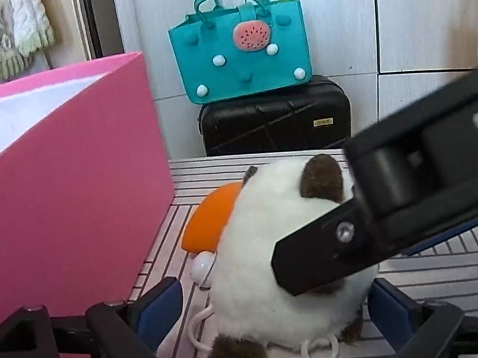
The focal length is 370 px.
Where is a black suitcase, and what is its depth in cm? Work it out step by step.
Position in the image: (309, 116)
Endpoints: (198, 119), (350, 110)
Span in pixels = √((350 - 198)² + (119 - 110)²) = 152 px
Actual span ≈ 35.3 cm
Depth = focal length × actual span / span in pixels = 370 × 35.3 / 152 = 85.9 cm
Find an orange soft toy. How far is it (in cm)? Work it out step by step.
Position in the image: (207, 223)
Endpoints: (195, 253), (222, 185)
Span in pixels = √((222 - 195)² + (253 - 185)²) = 73 px
Actual span ≈ 4.1 cm
Depth = focal length × actual span / span in pixels = 370 × 4.1 / 73 = 20.8 cm
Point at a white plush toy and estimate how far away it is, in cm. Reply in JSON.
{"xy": [290, 192], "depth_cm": 14.0}
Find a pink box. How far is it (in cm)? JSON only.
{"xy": [46, 179], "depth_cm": 12.6}
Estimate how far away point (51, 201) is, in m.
0.130
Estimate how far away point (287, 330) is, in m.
0.137
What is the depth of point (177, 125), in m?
1.055
